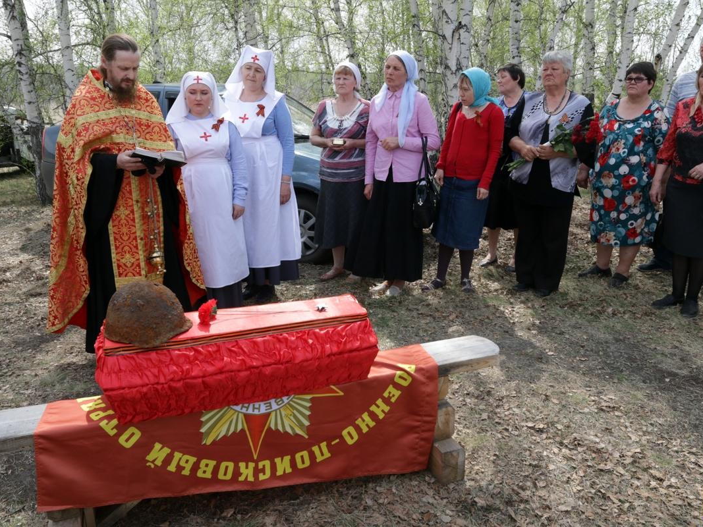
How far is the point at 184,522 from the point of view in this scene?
7.37 ft

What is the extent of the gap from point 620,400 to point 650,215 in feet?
7.25

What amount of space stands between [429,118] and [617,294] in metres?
2.22

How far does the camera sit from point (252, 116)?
4035 millimetres

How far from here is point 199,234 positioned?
3.63m

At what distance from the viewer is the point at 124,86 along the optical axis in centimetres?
295

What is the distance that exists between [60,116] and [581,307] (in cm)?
1150

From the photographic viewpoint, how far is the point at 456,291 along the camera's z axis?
15.7 ft

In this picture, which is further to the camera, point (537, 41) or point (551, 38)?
point (537, 41)

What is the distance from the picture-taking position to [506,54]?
19.8 meters

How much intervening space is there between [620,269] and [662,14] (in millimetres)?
13589

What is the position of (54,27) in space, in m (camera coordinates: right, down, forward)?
(-6.22, -4.94, 11.54)

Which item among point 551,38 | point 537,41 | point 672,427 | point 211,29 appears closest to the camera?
point 672,427

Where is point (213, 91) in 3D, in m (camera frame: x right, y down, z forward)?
(-0.86, -1.07, 3.43)

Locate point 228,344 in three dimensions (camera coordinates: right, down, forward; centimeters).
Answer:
(-46, 30, 204)

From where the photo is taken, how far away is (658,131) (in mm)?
4400

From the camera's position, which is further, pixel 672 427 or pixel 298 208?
pixel 298 208

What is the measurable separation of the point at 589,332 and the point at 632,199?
1350mm

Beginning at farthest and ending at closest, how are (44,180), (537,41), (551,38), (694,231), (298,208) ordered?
(537,41) → (551,38) → (44,180) → (298,208) → (694,231)

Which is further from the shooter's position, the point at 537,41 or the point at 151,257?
the point at 537,41

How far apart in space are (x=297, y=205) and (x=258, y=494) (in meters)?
3.08

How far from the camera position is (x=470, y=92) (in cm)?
416

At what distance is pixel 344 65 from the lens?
4336 millimetres
